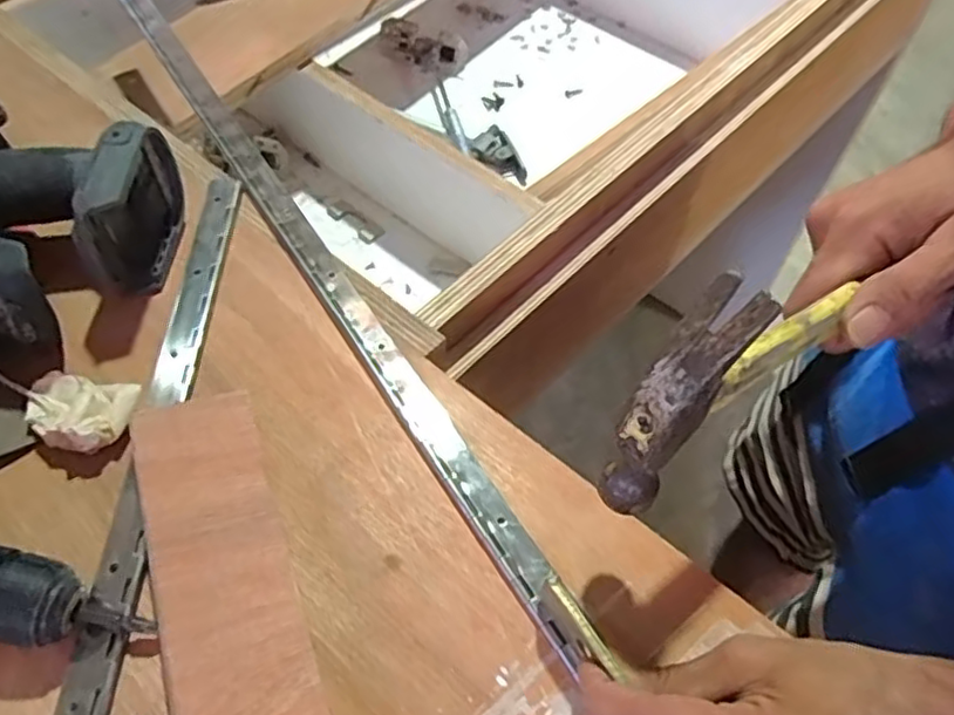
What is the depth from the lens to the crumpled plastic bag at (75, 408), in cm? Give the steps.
Edge pixels: (25, 412), (134, 412)
Actual size across the view ≈ 5.9 cm
Size in the image = 134 - 25 = 109 px
Focal length ≈ 700 px
Distance from the camera = focal length * actual size / size in the image = 700 * 5.9 / 109 = 37.9 cm
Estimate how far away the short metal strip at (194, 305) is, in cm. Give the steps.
Edge pixels: (233, 179), (164, 406)
Actual size across the view ≈ 14.5 cm
Size in the image = sqrt((233 - 164)^2 + (406 - 179)^2) = 237 px
Distance from the camera = focal length * actual size / size in the image = 700 * 14.5 / 237 = 42.8 cm
